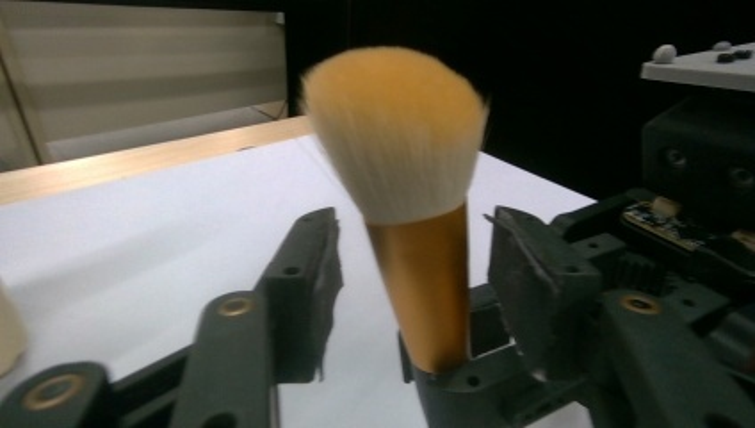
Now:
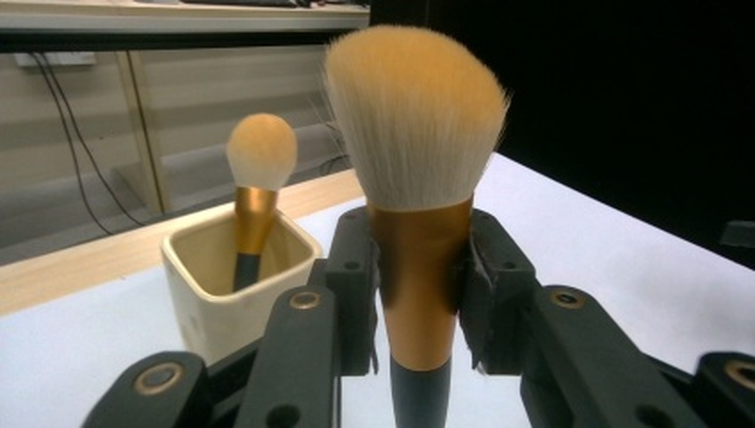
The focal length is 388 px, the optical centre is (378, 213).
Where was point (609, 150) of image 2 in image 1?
[532, 123]
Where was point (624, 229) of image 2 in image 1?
[526, 192]
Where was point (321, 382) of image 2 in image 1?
on the gripper
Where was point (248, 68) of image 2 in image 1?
[152, 42]
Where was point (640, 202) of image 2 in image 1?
[563, 176]
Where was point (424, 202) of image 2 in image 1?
moved
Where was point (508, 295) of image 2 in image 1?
on the gripper
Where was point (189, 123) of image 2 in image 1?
[81, 104]
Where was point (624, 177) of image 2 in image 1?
[547, 151]
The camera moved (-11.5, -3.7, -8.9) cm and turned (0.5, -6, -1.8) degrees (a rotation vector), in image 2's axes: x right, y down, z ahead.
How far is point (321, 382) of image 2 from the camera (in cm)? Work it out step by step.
In image 1: it moves with the camera, so can't triangulate
Depth by eye ≈ 5.2 cm
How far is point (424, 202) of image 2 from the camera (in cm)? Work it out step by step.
In image 1: it moved, so can't triangulate
Depth by eye ≈ 8.0 cm
